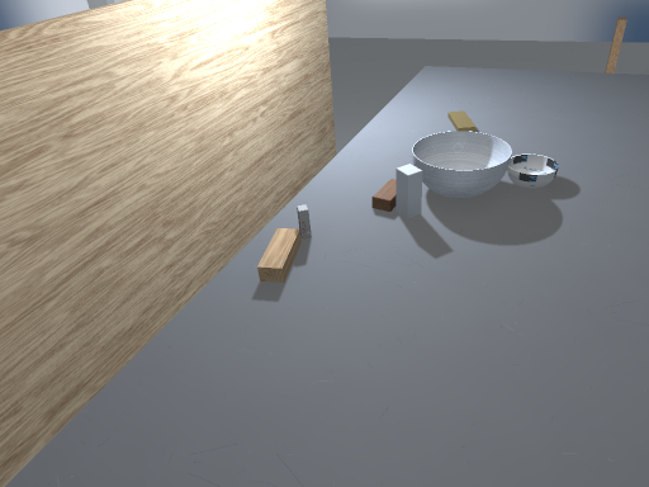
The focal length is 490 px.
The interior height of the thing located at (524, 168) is 25 mm.
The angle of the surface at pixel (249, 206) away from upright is 0°.
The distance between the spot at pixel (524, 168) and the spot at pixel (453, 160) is 130 mm.
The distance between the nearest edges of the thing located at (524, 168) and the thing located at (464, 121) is 199 mm.
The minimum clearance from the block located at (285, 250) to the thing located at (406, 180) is 175 mm.
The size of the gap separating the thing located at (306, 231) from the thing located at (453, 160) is 205 mm.
